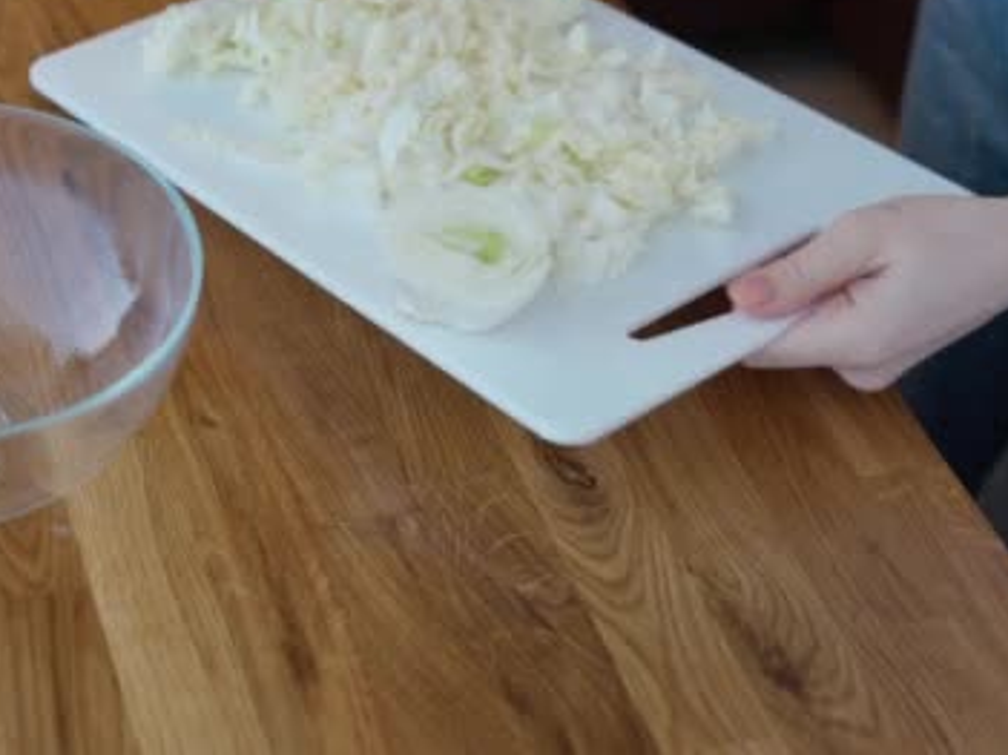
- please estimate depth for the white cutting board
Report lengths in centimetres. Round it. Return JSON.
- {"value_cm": 119}
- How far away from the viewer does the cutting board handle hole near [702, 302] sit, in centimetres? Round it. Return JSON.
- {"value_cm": 124}
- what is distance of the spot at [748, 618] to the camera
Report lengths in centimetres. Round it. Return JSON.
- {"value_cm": 112}
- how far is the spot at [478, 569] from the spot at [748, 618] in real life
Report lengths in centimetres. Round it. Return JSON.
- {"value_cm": 10}
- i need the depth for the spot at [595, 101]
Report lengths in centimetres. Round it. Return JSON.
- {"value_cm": 128}
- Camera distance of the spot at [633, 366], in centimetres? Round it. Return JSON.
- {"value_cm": 118}
